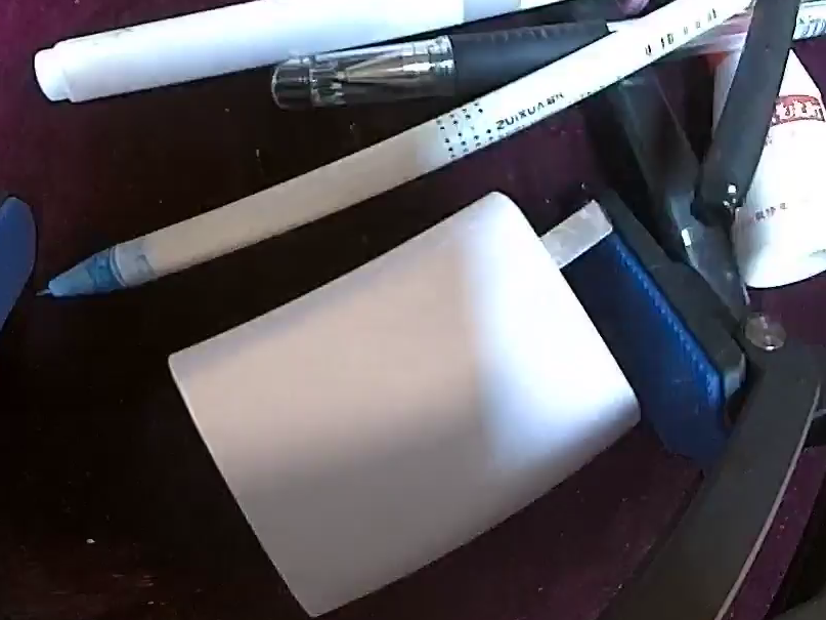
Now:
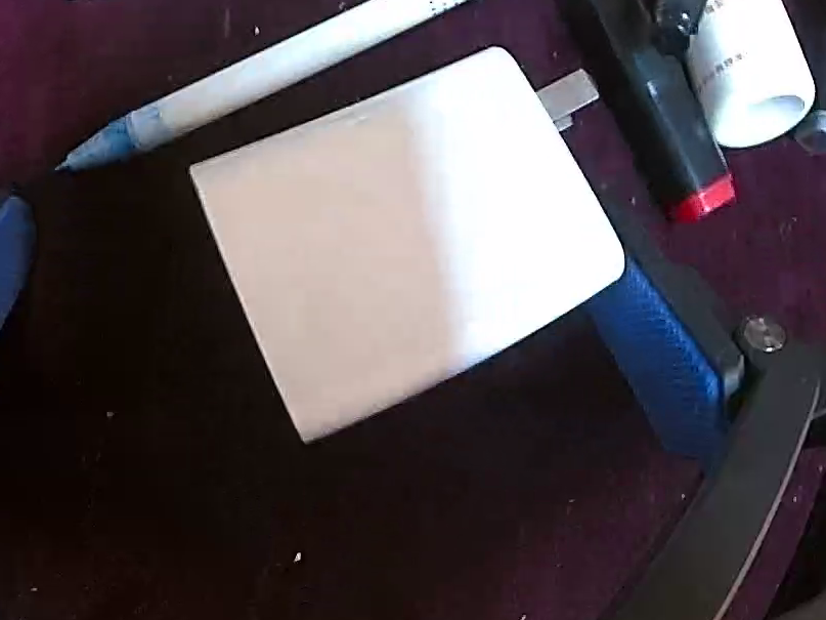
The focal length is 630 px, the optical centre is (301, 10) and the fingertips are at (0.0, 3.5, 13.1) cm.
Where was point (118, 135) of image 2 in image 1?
[99, 271]
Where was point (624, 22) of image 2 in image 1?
[661, 152]
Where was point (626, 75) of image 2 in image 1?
[659, 221]
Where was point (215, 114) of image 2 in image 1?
[207, 256]
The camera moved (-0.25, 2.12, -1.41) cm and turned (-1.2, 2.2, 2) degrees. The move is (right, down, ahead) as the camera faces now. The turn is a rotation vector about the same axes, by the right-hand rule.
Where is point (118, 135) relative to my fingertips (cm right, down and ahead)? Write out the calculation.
Same point in image 1: (99, 271)
Lens distortion: too large to triangulate
Estimated depth ≈ 11.5 cm
Right of the camera ≈ -3.5 cm
Down from the camera ≈ 2.4 cm
Offset = (right, down, depth) − fingertips = (-3.5, 2.4, 11.5) − (0.0, 3.5, 13.1) = (-3.5, -1.1, -1.6) cm
If I closed now, would that point be between the fingertips? maybe
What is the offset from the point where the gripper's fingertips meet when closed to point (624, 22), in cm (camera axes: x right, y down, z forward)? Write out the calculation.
Same point in image 1: (661, 152)
Lens distortion: too large to triangulate
Estimated depth ≈ 12.3 cm
Right of the camera ≈ 7.0 cm
Down from the camera ≈ 0.2 cm
Offset = (right, down, depth) − fingertips = (7.0, 0.2, 12.3) − (0.0, 3.5, 13.1) = (7.0, -3.3, -0.8) cm
If I closed now, would that point be between the fingertips? no
